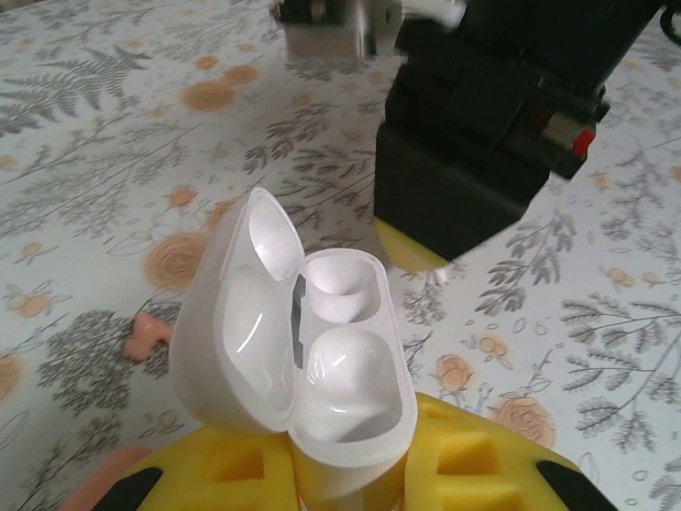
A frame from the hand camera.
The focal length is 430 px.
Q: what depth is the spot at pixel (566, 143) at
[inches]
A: 4.8 in
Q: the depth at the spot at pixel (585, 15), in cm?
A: 12.4 cm
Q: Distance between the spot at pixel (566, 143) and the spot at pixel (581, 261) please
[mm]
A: 165 mm
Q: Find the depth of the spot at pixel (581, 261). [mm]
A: 260 mm
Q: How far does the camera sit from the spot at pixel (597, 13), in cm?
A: 12.3 cm
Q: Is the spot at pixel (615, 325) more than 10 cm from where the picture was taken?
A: yes
